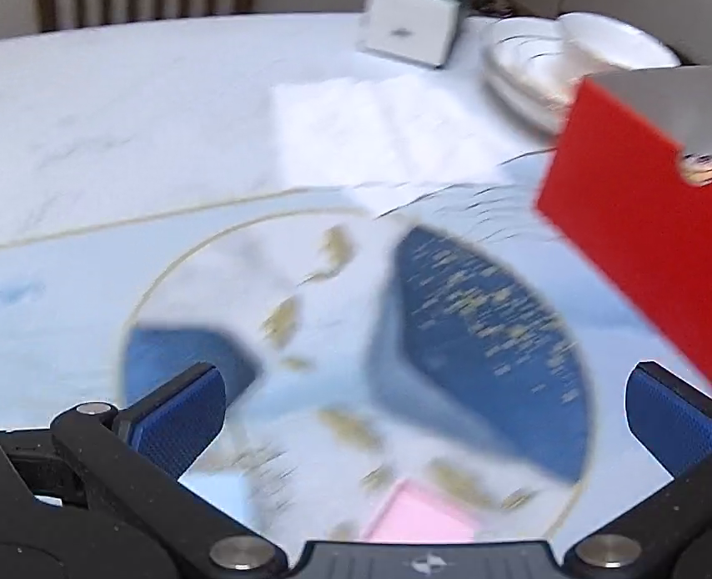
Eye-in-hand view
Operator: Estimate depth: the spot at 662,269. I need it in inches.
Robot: 13.6
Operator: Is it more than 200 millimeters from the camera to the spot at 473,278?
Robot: yep
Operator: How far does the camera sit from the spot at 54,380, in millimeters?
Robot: 285
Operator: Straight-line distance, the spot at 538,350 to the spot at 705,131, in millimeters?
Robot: 313
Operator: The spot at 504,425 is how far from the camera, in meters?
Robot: 0.303
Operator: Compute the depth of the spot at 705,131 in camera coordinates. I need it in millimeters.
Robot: 490
